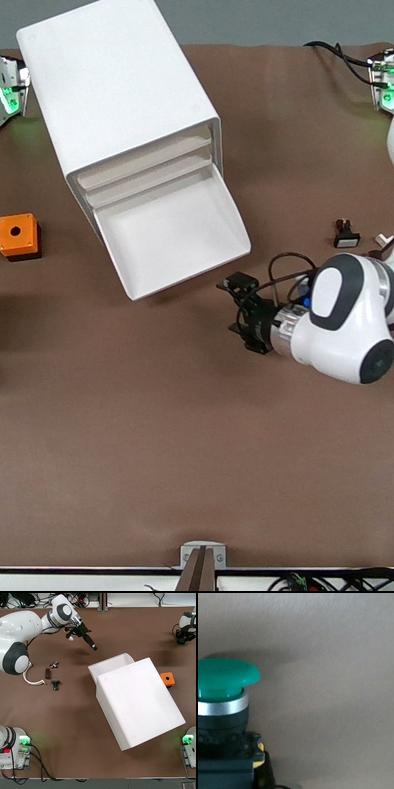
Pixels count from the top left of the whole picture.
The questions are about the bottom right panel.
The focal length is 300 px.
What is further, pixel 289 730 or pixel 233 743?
pixel 289 730

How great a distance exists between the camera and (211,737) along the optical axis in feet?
0.42

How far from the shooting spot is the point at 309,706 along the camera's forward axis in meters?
0.16

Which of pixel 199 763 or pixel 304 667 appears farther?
pixel 304 667

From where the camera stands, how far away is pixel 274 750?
0.531 feet

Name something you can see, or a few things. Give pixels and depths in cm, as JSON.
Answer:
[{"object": "green-capped button", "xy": [215, 703], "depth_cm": 12.4}]

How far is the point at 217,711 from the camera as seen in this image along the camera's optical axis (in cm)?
12.5

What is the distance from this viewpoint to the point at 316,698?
0.519 ft

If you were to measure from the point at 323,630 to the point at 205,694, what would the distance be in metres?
0.07

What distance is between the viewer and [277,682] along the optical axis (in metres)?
0.15

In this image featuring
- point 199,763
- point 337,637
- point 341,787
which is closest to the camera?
point 199,763

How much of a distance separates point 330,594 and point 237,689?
0.06m

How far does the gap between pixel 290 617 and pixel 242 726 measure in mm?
57

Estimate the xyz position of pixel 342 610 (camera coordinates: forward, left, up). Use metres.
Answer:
(0.149, -0.022, 0.039)

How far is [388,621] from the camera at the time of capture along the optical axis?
6.11 inches

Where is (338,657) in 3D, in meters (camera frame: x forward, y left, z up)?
(0.155, -0.020, 0.017)

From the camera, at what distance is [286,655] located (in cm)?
15.0

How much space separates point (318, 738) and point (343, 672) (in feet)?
0.12
